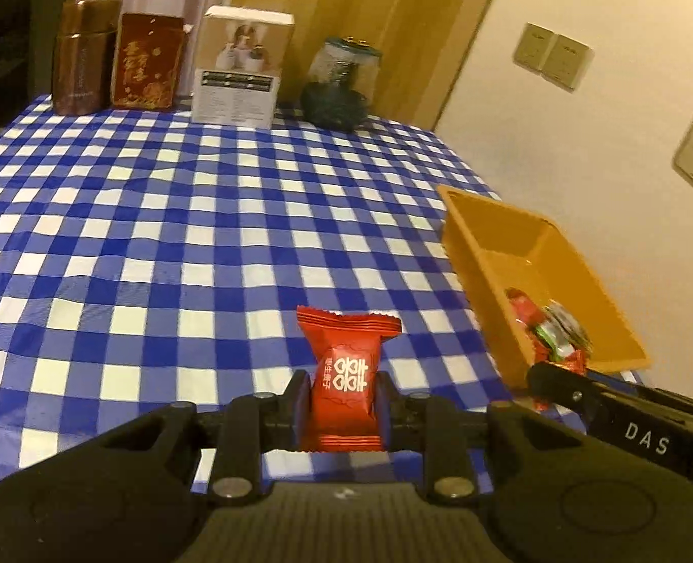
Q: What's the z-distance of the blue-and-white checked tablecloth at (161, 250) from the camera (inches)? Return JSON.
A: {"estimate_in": 12.7}
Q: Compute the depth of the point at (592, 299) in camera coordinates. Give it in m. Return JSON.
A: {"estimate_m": 0.405}
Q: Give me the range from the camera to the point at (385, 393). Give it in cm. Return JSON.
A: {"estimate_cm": 12.0}
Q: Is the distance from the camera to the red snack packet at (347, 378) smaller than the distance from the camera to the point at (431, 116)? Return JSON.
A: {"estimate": true}
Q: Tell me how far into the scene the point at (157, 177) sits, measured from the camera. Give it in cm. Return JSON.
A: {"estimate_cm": 39.9}
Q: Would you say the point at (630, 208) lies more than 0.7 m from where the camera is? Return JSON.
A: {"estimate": false}
